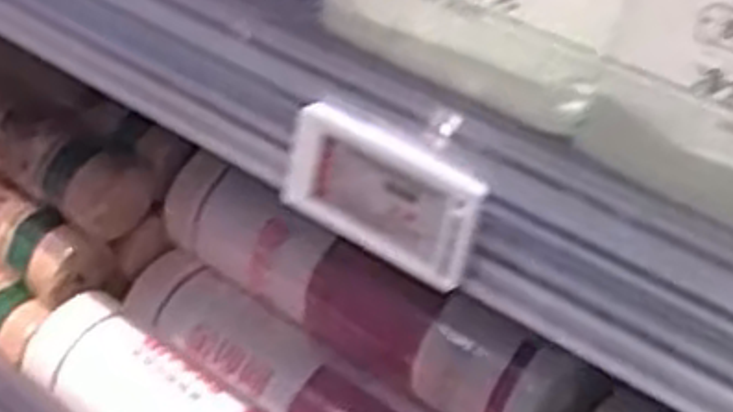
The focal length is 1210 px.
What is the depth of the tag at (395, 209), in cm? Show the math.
Edge pixels: (291, 139), (473, 243)
Actual size ≈ 6.7 cm
Size in pixels = √((473 − 291)² + (243 − 139)²) = 210 px
Depth = focal length × actual size / size in pixels = 1210 × 6.7 / 210 = 38.6 cm
